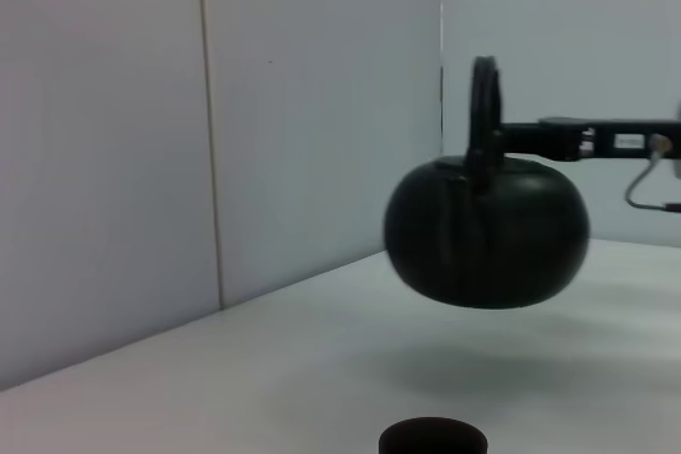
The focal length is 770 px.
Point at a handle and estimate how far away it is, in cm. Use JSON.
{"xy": [485, 120], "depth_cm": 41.9}
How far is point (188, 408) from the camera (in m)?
0.477
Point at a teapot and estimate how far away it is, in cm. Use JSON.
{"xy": [487, 234], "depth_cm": 42.4}
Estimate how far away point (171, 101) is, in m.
0.602
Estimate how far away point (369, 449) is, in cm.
42.1
